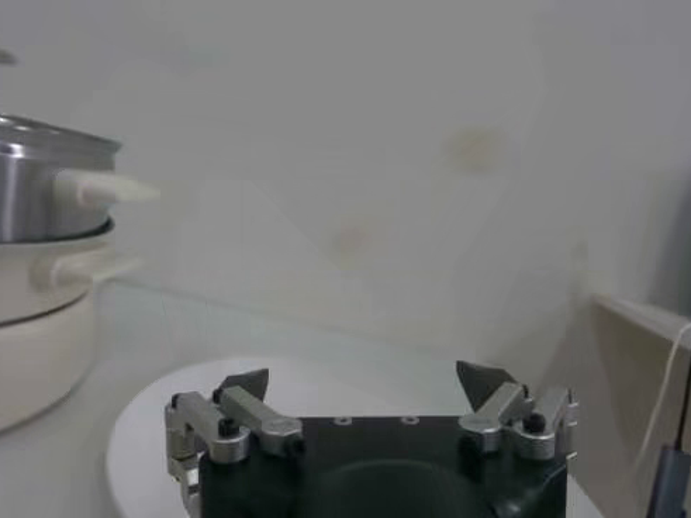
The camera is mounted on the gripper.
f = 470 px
Operator: Could you check if pixel [436, 442] is closer to the camera than 6 centimeters? True or false?
Robot: False
Operator: Check which of pixel [107, 321] and pixel [159, 57] is farther from the camera.
Robot: pixel [159, 57]
Operator: Depth of pixel [376, 337] from the viewer in cm? Number only.
Robot: 73.9
Operator: Guess how far pixel [681, 55] is from the lens. I need it in cm. Number only.
Robot: 69.4
Operator: what is distance of pixel [208, 107] to the camera
I need it in cm. Number only.
Robot: 68.3
Operator: Next, the distance between pixel [376, 337] and pixel [436, 442]. I need it in cm. Number only.
Robot: 59.3
Operator: In this picture, how far from the camera is pixel [441, 282] in cm? Number only.
Robot: 73.3
Operator: What's the 3D distance pixel [107, 321] to pixel [681, 55] in cm? Number only.
Robot: 89.4
